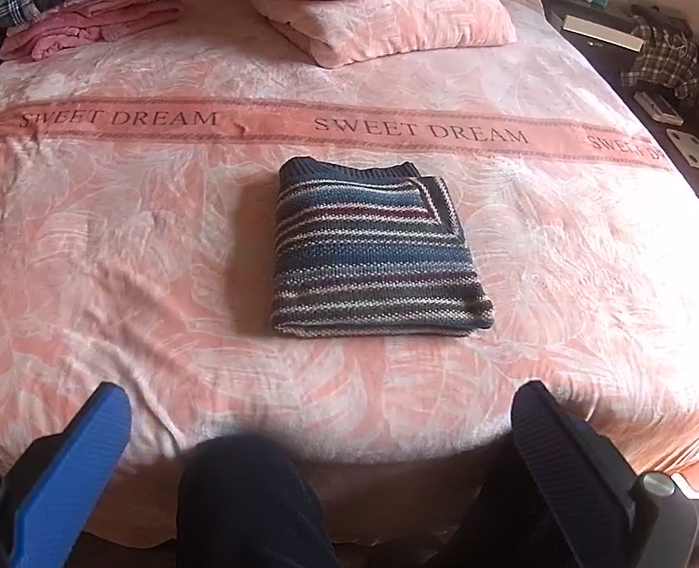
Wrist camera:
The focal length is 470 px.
Depth estimate for point (339, 219), please.
A: 41.3 centimetres B: 18.5 centimetres C: 61.7 centimetres D: 27.7 centimetres
C
Depth of point (170, 413) from the viewer?
A: 67.3 centimetres B: 34.2 centimetres C: 48.0 centimetres D: 94.3 centimetres
C
Which of the two, point (253, 120) or point (375, 439), is further from the camera?
A: point (253, 120) B: point (375, 439)
A
How far does the camera sit from point (636, 260)?
A: 103.9 centimetres B: 71.0 centimetres
B
Out of point (235, 512) and point (517, 238), which one is the farther away?
A: point (517, 238) B: point (235, 512)
A
Distance, point (636, 260) to point (375, 439)?
A: 96.2 centimetres B: 166.4 centimetres C: 55.6 centimetres
C
